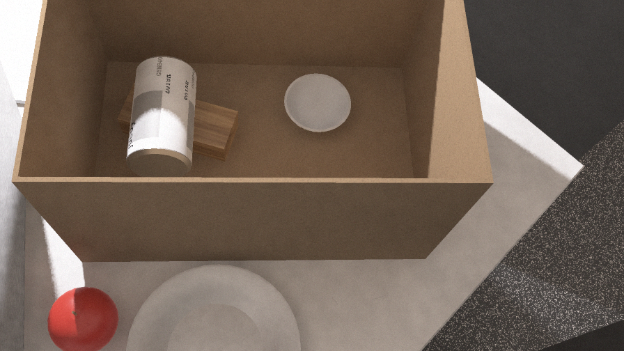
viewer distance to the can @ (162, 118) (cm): 63.7
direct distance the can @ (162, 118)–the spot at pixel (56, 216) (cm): 14.7
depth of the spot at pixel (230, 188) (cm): 50.4
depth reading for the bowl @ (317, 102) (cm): 77.7
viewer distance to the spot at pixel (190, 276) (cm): 66.2
